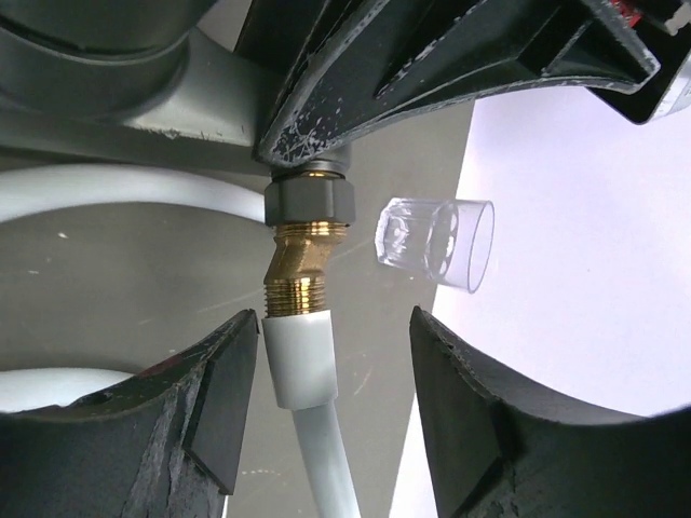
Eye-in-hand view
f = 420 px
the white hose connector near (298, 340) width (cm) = 2
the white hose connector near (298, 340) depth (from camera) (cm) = 12
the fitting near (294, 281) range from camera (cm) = 13
